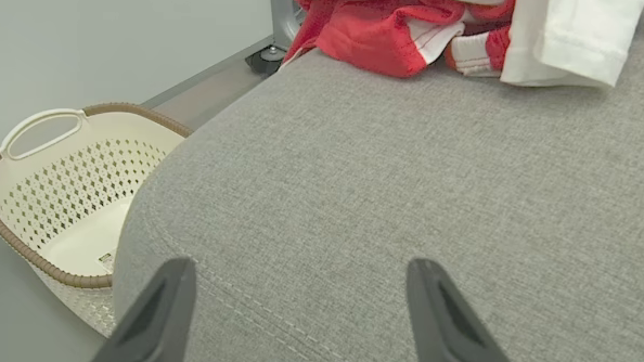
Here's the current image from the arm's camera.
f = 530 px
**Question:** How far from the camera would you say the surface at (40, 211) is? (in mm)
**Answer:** It's about 642 mm away.

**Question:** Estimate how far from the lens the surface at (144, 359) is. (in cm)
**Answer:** About 7.7 cm.

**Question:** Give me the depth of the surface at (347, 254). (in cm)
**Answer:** 21.6 cm, roughly.

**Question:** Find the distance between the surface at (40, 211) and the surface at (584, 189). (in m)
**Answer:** It's about 0.619 m.

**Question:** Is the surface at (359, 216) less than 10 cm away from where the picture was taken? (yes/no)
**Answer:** No.

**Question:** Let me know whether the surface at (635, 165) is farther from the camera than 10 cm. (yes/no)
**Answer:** Yes.

